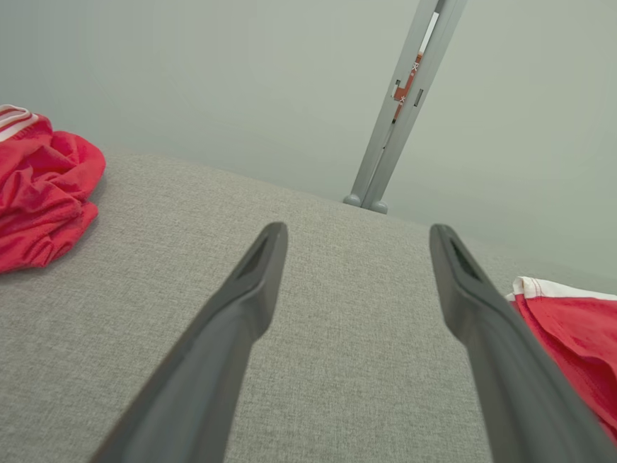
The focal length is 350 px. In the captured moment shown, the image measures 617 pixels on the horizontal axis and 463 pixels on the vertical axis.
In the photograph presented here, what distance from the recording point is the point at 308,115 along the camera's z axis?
2.253 ft

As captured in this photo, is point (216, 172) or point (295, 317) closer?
point (295, 317)

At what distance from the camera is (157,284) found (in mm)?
258

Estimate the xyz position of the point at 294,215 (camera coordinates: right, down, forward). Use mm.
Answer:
(-14, -18, 384)

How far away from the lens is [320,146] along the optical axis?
0.723 metres

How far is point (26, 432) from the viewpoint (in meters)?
0.171

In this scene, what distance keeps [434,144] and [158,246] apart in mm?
603

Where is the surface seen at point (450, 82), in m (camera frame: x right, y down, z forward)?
(0.277, -0.292, 0.636)

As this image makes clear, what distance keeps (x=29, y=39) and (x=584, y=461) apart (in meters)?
0.878

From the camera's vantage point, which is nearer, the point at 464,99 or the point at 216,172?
the point at 216,172

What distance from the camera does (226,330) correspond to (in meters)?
0.070

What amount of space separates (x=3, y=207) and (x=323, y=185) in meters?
0.595

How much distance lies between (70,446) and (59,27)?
0.718 metres

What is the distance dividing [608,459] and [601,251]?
109.3 centimetres

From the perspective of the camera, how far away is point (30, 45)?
636mm

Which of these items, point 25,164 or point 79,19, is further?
point 79,19

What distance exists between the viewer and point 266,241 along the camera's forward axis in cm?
9.8

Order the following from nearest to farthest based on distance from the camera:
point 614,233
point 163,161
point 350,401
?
point 350,401, point 163,161, point 614,233

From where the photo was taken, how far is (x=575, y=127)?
66.9 cm

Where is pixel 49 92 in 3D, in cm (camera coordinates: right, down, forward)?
(-49.0, -26.4, 68.2)

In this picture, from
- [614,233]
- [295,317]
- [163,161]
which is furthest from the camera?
[614,233]

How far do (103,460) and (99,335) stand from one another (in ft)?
0.629

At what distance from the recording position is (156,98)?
26.88 inches
